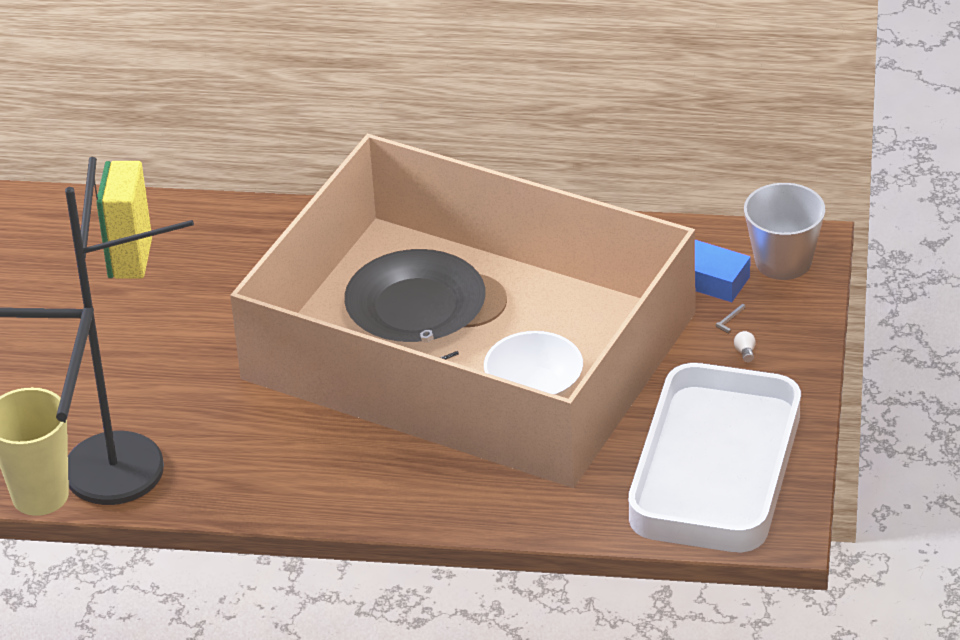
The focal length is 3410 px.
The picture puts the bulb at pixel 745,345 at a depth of 3.65 m.
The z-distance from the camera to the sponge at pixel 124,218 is 3.49 m.
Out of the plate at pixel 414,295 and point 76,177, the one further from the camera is point 76,177.
